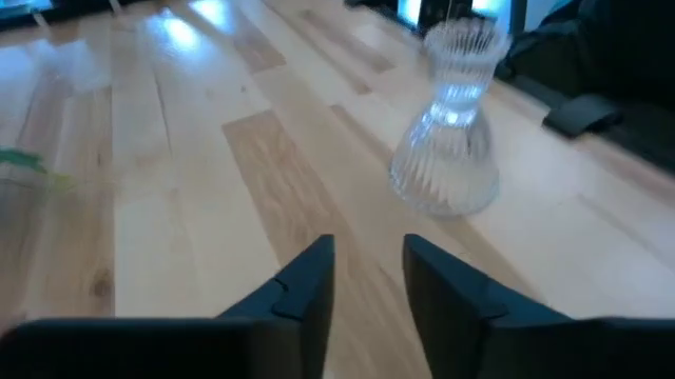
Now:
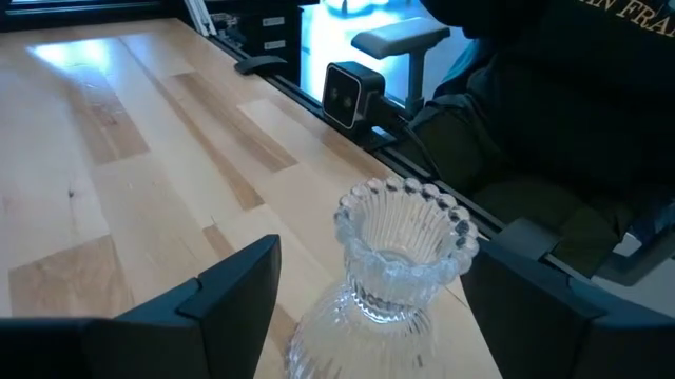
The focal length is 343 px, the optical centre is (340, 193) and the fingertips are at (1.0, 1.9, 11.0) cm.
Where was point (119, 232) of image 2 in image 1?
[278, 108]
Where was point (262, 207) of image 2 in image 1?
[370, 94]
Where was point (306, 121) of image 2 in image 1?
[404, 38]
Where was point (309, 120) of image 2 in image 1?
[406, 37]
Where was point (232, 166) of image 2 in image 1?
[348, 70]
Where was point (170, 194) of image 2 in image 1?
[305, 87]
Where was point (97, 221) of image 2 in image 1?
[262, 102]
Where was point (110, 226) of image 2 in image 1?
[270, 105]
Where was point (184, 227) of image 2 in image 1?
[317, 106]
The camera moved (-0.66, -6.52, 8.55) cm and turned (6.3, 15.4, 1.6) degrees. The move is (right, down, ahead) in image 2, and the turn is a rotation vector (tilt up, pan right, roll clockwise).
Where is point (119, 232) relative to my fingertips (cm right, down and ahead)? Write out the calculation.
Same point in image 1: (278, 108)
Lens distortion: small
Corrected for the turn = (278, 108) rotated by (-6.3, -15.4, -1.6) degrees = (176, 145)
Disparity in y = 145 - 232 = -87 px
Pixels from centre = 145 - 193 = -48 px
Depth = (focal length * move down - pixels from centre * move ahead) / disparity = (343 * (-6.52) - (-48) * 8.55) / (-87) = (-2236.36 - (-410.4)) / (-87) = -1825.96 / (-87) = 21.0 cm
Right of the camera ~ -13.7 cm
Down from the camera ~ 2.4 cm
Offset = (right, down, depth) - fingertips = (-13.7, 2.4, 21.0) - (1.0, 1.9, 11.0) = (-14.7, 0.5, 10.0) cm
Would closing now pinch that exact spot? no
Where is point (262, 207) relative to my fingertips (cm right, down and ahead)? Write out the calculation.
Same point in image 1: (370, 94)
Lens distortion: small
Corrected for the turn = (370, 94) rotated by (-6.3, -15.4, -1.6) degrees = (275, 133)
Disparity in y = 133 - 207 = -74 px
Pixels from centre = 133 - 193 = -60 px
Depth = (focal length * move down - pixels from centre * move ahead) / disparity = (343 * (-6.52) - (-60) * 8.55) / (-74) = (-2236.36 - (-513)) / (-74) = -1723.36 / (-74) = 23.3 cm
Right of the camera = (x - centre x) * depth / focal length = (262 - 340) * 23.3 / 343 = -5.3 cm
Down from the camera = (y - centre y) * depth / focal length = (207 - 193) * 23.3 / 343 = 1.0 cm
Offset = (right, down, depth) - fingertips = (-5.3, 1.0, 23.3) - (1.0, 1.9, 11.0) = (-6.3, -0.9, 12.3) cm
Would closing now pinch that exact spot? no
